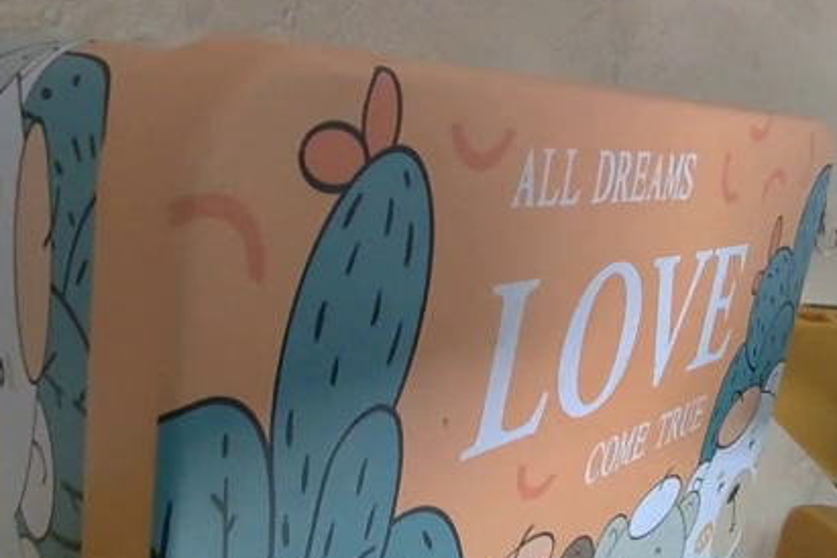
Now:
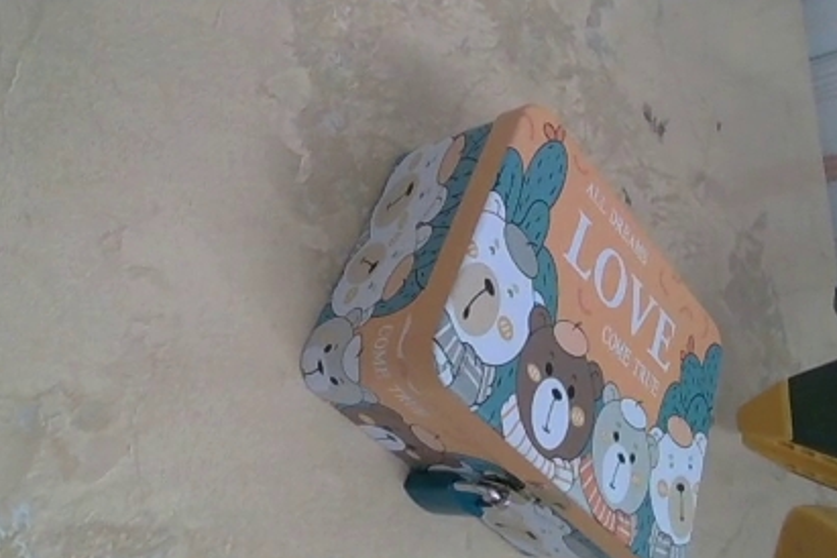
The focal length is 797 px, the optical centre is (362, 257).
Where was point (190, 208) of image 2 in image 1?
out of view
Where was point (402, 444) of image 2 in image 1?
hidden
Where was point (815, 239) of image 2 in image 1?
out of view
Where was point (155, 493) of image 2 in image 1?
hidden
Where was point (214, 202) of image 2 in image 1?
out of view
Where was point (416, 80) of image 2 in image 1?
out of view
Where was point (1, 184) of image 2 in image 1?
out of view
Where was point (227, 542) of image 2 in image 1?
hidden
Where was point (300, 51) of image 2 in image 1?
out of view
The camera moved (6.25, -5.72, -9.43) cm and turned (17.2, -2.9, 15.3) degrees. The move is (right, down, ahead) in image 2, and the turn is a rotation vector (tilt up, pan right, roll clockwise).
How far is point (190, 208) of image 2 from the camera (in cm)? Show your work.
In image 1: out of view, so can't triangulate
Depth by eye ≈ 28.6 cm
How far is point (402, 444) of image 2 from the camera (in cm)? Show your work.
In image 1: hidden, so can't triangulate
Depth by eye ≈ 31.8 cm
